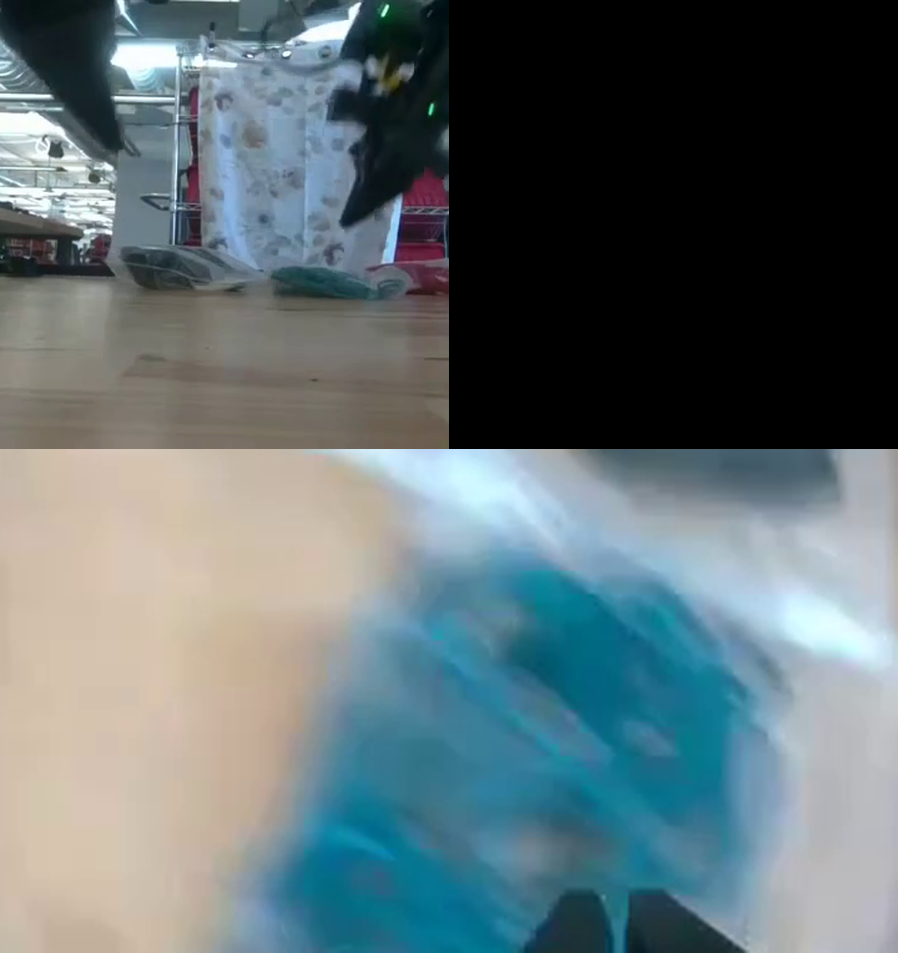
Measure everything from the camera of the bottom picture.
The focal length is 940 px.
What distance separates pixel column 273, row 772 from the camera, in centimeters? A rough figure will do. 18 cm
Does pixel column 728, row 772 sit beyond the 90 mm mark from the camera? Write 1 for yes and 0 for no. 1
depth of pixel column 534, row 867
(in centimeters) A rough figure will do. 18 cm
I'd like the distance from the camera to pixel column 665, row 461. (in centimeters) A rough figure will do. 22 cm
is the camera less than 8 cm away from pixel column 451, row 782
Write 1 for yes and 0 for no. 0
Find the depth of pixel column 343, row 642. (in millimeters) 192 mm
